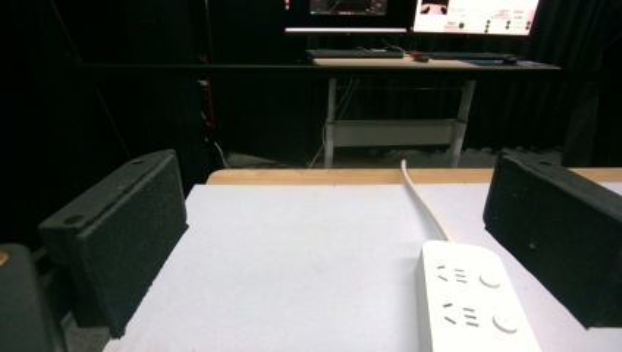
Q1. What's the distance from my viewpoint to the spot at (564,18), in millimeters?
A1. I'd say 2214 mm.

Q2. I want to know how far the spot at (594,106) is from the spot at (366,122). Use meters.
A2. About 1.033 m.

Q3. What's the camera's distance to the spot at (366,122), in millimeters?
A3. 1880 mm, roughly.

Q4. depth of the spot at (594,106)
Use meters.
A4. Close to 1.341 m.

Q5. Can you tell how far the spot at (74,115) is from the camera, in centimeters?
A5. Depth: 108.6 cm.

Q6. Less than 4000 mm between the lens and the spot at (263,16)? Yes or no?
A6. Yes.

